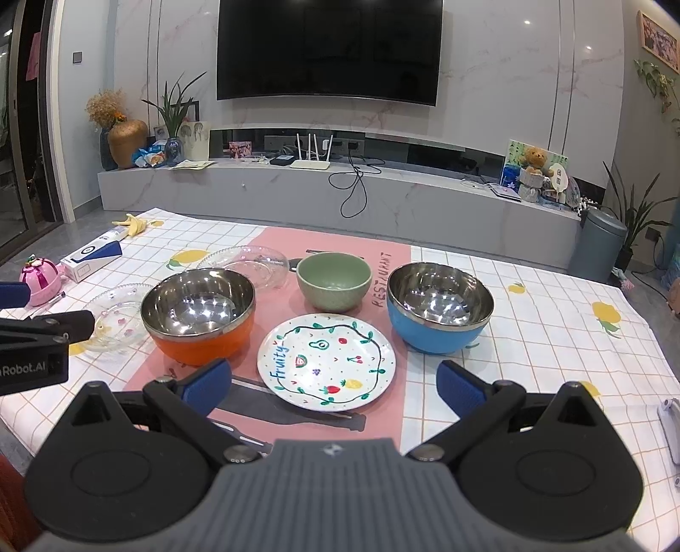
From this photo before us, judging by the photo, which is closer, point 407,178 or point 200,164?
point 407,178

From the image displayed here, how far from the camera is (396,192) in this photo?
4.790 ft

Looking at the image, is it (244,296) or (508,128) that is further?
(508,128)

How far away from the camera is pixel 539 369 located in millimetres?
337

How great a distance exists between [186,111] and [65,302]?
1730 millimetres

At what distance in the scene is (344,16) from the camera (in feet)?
3.779

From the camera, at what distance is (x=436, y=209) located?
4.780 feet

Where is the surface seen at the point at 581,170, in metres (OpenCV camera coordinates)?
(1.407, -0.669, 1.324)

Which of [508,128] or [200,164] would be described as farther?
[200,164]

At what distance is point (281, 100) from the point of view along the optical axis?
1.541 metres

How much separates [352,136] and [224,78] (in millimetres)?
813

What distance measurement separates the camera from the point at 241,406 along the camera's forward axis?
28.8cm

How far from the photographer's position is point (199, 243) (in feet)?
1.861

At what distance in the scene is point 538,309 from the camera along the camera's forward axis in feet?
1.453

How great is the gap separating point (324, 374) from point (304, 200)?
1.362m

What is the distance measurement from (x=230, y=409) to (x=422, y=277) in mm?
271

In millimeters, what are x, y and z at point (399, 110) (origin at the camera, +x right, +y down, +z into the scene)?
(336, -918, 1457)

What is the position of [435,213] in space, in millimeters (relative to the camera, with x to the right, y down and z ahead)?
(488, -356, 1469)

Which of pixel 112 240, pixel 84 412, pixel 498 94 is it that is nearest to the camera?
pixel 84 412

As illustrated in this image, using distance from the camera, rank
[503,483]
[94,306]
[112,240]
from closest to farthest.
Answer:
[503,483] → [94,306] → [112,240]

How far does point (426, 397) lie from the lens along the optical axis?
30.7 centimetres

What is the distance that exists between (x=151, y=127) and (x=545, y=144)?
2483 millimetres

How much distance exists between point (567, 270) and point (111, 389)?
1869 mm
